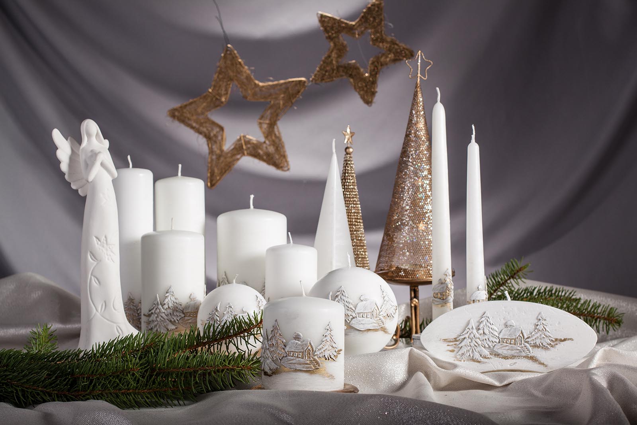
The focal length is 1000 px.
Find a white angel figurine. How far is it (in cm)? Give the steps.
Position in the image: (96, 234)
Opposite edges: (84, 120), (108, 339)
Size in the image = √((108 - 84)² + (339 - 120)²) = 220 px
Actual size ≈ 23.6 cm
Depth = focal length × actual size / size in the image = 1000 × 23.6 / 220 = 107.3 cm
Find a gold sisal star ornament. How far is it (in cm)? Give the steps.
Position in the image: (243, 141)
Opposite edges: (208, 186), (260, 81)
Size in the image = √((260 - 208)² + (186 - 81)²) = 117 px
Actual size ≈ 16.9 cm
Depth = focal length × actual size / size in the image = 1000 × 16.9 / 117 = 144.4 cm
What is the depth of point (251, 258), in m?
1.18
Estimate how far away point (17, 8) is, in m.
1.63
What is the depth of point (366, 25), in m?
1.42
